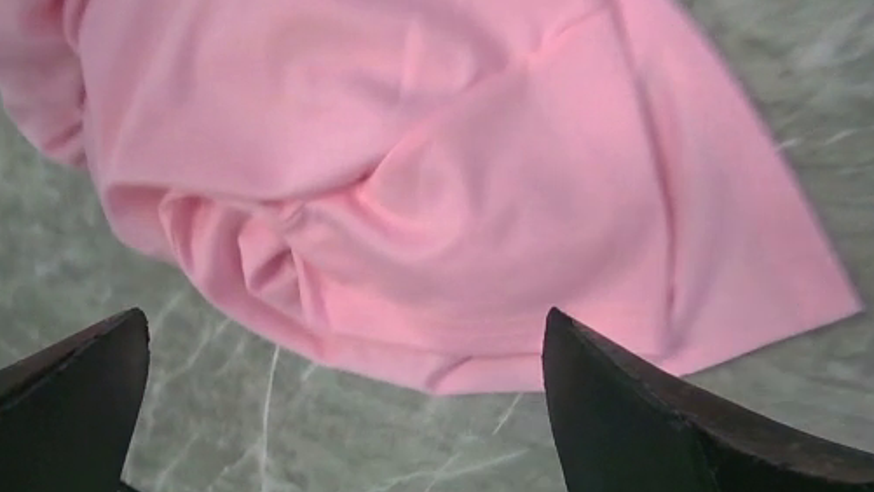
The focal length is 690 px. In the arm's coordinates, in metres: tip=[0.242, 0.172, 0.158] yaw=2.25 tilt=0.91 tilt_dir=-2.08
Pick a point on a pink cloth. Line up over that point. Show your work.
Pink cloth: at (355, 77)
Spot straight below the gripper: (496, 279)
Gap right in the image ≈ -0.053 m
Gap up in the image ≈ 0.078 m
Image right, in the arm's axes = (cos(yaw), sin(yaw)) = (cos(2.25), sin(2.25)) = (-0.628, 0.778)
Image up, in the arm's axes = (-sin(yaw), cos(yaw)) = (-0.778, -0.628)
Move = gap right · image right + gap up · image up = -0.053 · (-0.628, 0.778) + 0.078 · (-0.778, -0.628) = (-0.027, -0.090) m
New position = tip + move = (0.242, 0.172) + (-0.027, -0.090) = (0.215, 0.082) m
Distance to move = √((-0.027)² + (-0.090)²) = 0.094 m
Lined up already (within 0.02 m)? 0.094 ≥ 0.02, so no
